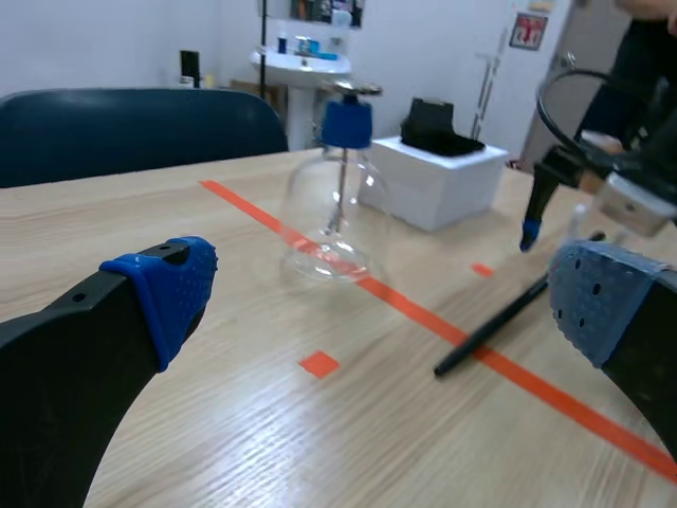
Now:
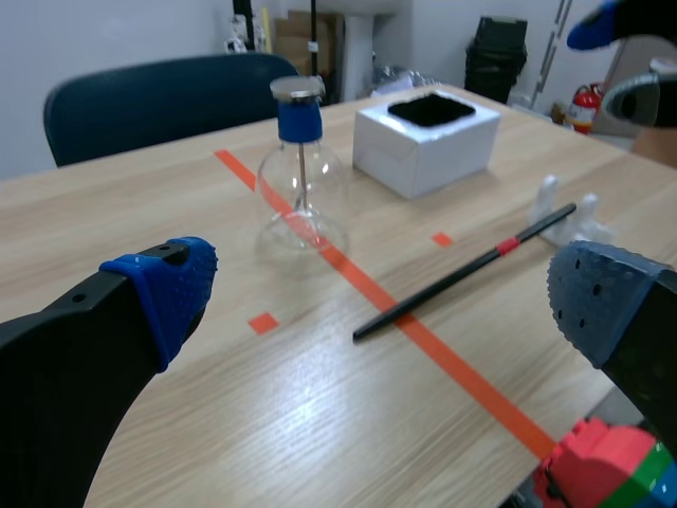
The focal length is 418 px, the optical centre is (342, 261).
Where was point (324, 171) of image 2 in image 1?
[369, 184]
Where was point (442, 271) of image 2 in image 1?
[497, 301]
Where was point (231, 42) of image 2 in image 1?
hidden
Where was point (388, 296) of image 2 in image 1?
[454, 328]
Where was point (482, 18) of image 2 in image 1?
[414, 99]
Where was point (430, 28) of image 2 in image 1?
hidden
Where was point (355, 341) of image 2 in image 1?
[439, 378]
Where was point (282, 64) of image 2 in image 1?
[262, 105]
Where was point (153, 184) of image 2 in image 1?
[133, 210]
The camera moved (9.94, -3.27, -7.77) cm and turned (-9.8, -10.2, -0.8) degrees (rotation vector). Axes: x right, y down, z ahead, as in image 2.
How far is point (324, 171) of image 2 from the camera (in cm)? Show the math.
Match in image 1: (369, 184)
Lens distortion: small
Without the rotation = (369, 184) rotated by (9.8, 10.2, 0.8) degrees = (451, 104)
Shift in x = 451 - 324 = 127 px
Pixels from centre = 451 - 342 = 109 px
Depth = (focal length * move right - pixels from centre * move ahead) / shift = (418 * 9.94 - 109 * (-7.77)) / 127 = (4154.92 - (-846.93)) / 127 = 5001.85 / 127 = 39.4 cm
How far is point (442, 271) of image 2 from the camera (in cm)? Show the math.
Match in image 1: (497, 301)
Lens distortion: small
Without the rotation = (497, 301) rotated by (9.8, 10.2, 0.8) degrees = (588, 232)
Shift in x = 588 - 442 = 146 px
Pixels from centre = 588 - 342 = 246 px
Depth = (focal length * move right - pixels from centre * move ahead) / shift = (418 * 9.94 - 246 * (-7.77)) / 146 = (4154.92 - (-1911.42)) / 146 = 6066.34 / 146 = 41.6 cm
